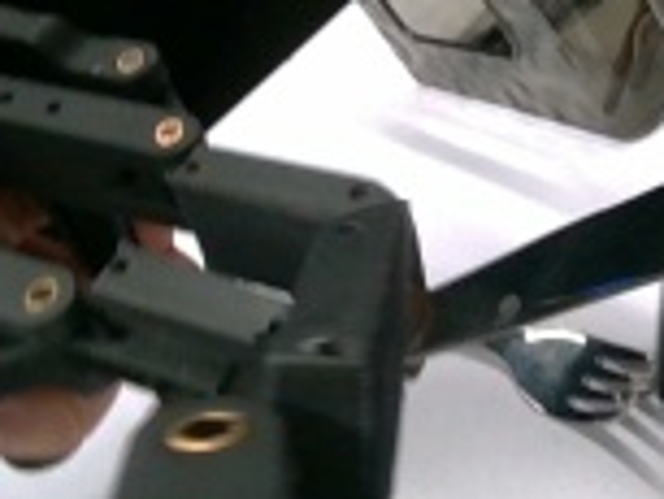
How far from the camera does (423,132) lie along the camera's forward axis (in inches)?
14.99

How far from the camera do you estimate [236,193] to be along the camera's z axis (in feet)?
0.495

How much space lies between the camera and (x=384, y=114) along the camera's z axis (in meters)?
0.416

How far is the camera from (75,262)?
190 millimetres

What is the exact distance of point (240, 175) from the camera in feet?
0.504

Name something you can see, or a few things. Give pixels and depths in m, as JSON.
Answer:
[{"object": "fork", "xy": [575, 379], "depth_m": 0.236}]

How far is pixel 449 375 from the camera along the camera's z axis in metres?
0.270

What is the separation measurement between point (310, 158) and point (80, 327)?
0.300 metres

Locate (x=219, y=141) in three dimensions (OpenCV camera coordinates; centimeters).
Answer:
(-5.9, -6.0, 52.3)

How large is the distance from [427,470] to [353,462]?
17.7 centimetres

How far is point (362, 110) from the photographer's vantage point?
0.434 meters

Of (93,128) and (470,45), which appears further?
(470,45)

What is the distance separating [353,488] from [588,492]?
147mm

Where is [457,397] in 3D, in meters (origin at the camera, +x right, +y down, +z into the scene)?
(0.036, 0.041, 0.261)

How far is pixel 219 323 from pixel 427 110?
27.7 centimetres

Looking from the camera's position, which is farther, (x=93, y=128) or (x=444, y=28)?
(x=444, y=28)

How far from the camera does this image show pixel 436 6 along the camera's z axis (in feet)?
1.076

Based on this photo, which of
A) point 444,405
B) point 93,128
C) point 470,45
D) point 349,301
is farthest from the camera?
point 470,45
